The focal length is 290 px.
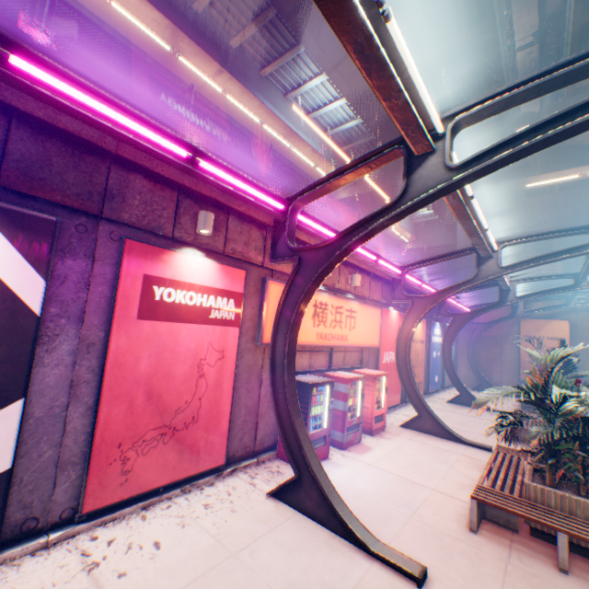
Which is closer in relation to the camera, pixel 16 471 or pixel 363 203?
pixel 16 471

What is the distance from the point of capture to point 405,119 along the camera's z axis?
4148mm

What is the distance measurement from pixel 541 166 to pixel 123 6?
1983 cm

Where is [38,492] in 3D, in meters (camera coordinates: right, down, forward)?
(-3.61, 2.79, 4.15)

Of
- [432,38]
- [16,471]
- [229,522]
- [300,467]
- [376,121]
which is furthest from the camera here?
[376,121]

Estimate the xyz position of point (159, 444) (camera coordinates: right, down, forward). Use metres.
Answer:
(-2.44, 2.72, 5.32)

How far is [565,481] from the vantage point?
19.0 ft

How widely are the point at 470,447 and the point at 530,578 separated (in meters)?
5.80

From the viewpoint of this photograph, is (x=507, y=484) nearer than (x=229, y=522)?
No

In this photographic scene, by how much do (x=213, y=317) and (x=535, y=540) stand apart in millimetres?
7175

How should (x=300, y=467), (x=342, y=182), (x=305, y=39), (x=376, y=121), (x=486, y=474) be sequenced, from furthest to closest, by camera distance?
1. (x=376, y=121)
2. (x=305, y=39)
3. (x=486, y=474)
4. (x=342, y=182)
5. (x=300, y=467)

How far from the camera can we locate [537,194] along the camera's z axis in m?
26.4

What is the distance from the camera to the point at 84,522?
448 cm

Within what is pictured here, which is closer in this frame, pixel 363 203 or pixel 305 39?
pixel 305 39

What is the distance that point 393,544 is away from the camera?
478cm

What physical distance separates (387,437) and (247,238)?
797 cm

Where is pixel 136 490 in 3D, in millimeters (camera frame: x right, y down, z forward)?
(-2690, 3333, 5020)

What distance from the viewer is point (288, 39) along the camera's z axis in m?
12.5

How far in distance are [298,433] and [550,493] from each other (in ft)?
15.0

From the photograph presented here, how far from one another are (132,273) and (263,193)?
9.86ft

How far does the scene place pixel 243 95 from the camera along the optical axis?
44.9 feet

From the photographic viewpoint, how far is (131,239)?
16.3 ft

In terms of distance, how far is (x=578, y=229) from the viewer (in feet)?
29.0
